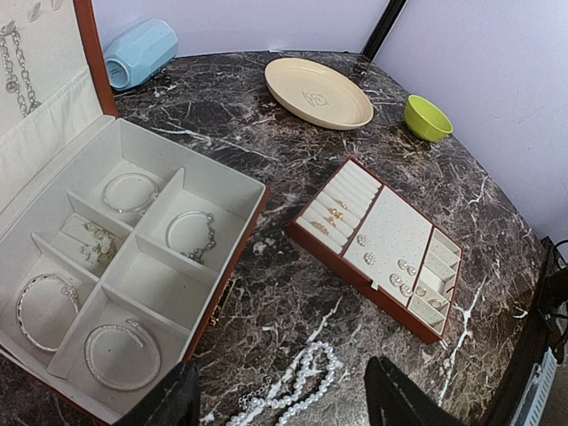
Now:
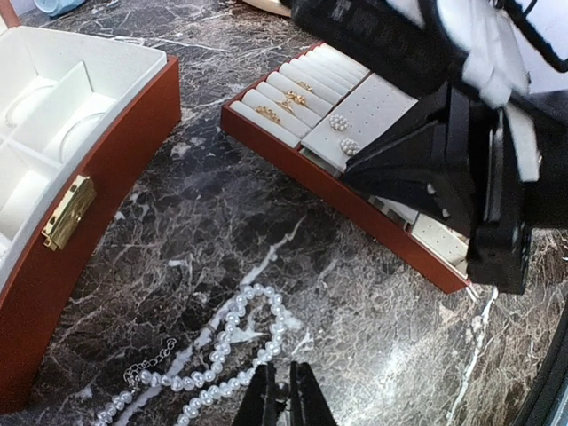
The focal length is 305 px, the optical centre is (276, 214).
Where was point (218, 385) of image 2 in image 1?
[299, 403]
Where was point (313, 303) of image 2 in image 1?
[349, 352]
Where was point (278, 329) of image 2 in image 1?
[331, 368]
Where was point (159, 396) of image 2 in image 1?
[261, 413]
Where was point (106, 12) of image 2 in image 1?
[169, 99]
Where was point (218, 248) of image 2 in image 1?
[292, 318]
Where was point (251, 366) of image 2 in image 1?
[317, 390]
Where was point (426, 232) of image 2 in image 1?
[416, 306]
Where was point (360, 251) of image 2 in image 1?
[374, 319]
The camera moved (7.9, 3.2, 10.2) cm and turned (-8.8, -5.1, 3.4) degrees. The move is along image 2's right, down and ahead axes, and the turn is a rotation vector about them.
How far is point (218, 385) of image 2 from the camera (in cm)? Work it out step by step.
In image 1: (299, 403)
Lens distortion: too large to triangulate
Depth by eye ≈ 14.3 cm
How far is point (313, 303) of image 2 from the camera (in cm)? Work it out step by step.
In image 1: (349, 352)
Lens distortion: too large to triangulate
Depth by eye ≈ 17.5 cm
